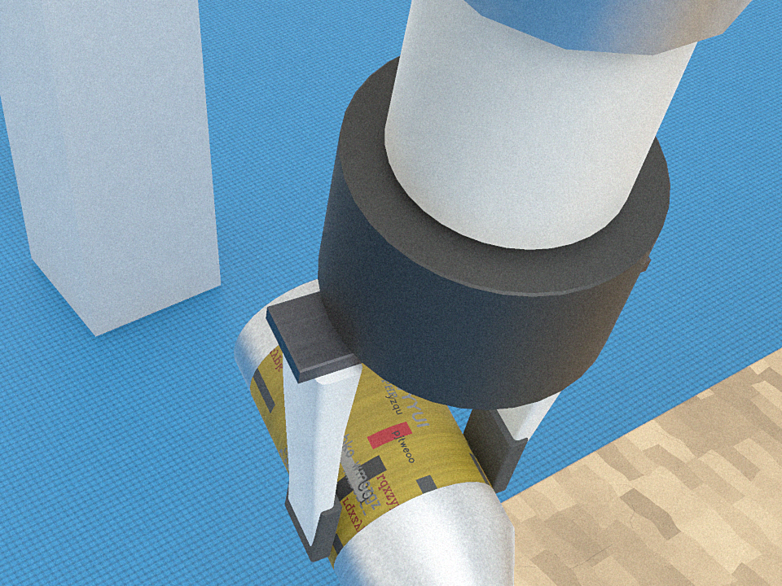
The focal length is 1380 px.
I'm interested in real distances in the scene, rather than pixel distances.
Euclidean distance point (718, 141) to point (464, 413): 0.84 metres.
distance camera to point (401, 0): 2.84 metres.
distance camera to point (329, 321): 0.34 metres.
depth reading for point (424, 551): 0.41 metres.
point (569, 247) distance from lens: 0.30 metres.
